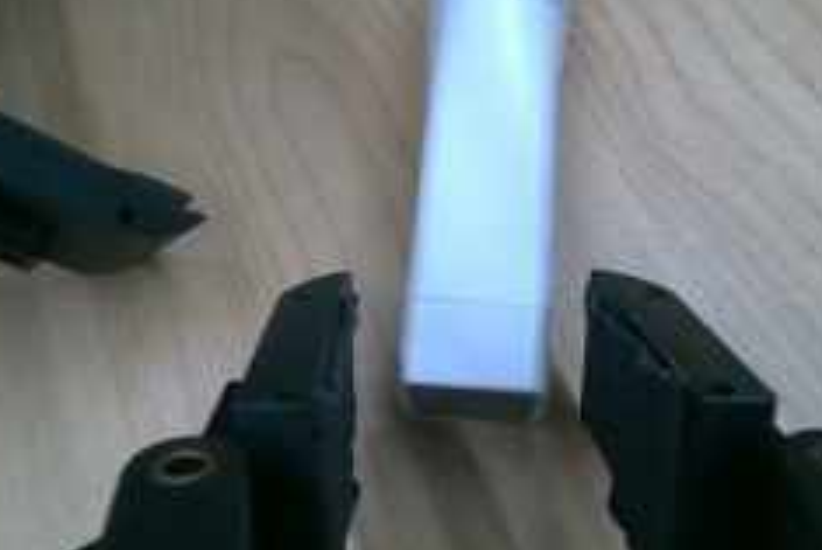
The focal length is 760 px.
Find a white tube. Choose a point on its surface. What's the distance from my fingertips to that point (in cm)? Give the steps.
Where the fingertips would meet: pixel (467, 338), depth ≈ 11.2 cm
White tube: pixel (473, 348), depth ≈ 9.4 cm
Ahead = object depth - fingertip depth = 9.4 - 11.2 = -1.8 cm
Right of the fingertips ≈ -0.1 cm
Down from the fingertips ≈ 0.0 cm
Total distance = √(ahead² + right² + down²) = √((-1.8)² + (-0.1)² + 0.0²) = 1.8 cm
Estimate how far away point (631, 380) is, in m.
0.078
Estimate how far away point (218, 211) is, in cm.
12.9
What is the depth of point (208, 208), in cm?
13.0
